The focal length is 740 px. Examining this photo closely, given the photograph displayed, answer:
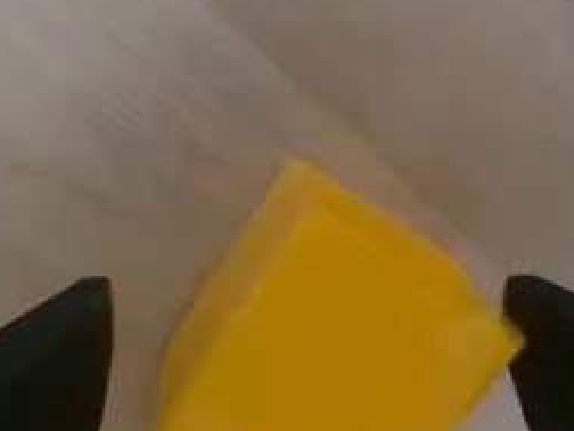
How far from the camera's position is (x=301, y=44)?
10.8 centimetres

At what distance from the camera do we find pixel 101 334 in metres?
0.097

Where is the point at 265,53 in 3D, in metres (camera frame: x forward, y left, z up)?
(0.108, 0.003, 0.024)

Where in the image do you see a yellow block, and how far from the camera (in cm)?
[320,363], 9.0 cm

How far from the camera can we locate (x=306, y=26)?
10.7cm

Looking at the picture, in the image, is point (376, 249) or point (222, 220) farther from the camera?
point (222, 220)

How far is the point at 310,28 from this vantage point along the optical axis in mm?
108

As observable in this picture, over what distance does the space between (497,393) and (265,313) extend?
53mm

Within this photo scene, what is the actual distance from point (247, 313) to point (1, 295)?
0.049 meters

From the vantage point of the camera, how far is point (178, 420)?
9.1 centimetres

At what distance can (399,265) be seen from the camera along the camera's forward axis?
0.294 ft

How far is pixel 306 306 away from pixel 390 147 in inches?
1.36

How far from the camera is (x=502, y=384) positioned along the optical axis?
124 mm

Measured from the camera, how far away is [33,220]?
112 millimetres

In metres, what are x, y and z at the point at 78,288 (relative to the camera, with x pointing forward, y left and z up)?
(0.100, 0.029, -0.010)
